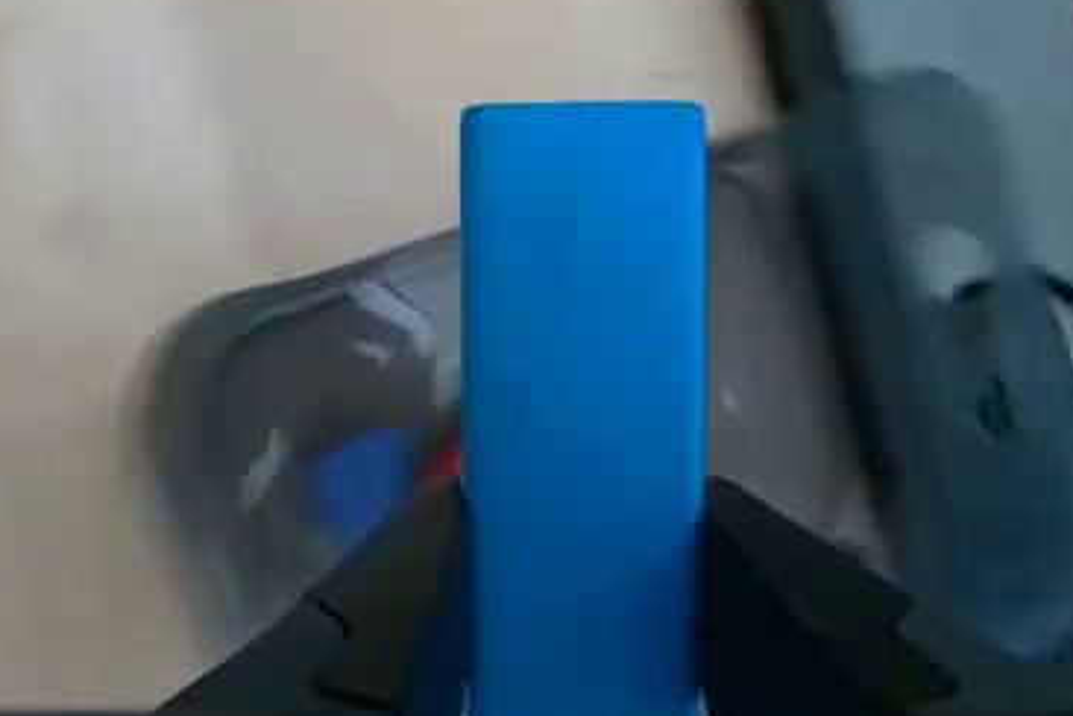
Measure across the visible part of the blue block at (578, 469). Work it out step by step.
Real size ≈ 2.3 cm
Edges: (467, 469), (705, 469)
Apparent size = 705 − 467 = 238 px
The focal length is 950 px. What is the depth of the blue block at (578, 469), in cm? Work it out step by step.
Distance from the camera = focal length × real size ÷ apparent size = 950 × 2.3 ÷ 238 = 9.2 cm
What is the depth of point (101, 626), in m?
0.238
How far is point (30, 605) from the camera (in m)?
0.233
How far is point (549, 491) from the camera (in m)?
0.090
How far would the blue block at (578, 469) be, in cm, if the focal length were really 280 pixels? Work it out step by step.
Distance from the camera = focal length × real size ÷ apparent size = 280 × 2.3 ÷ 238 = 2.7 cm
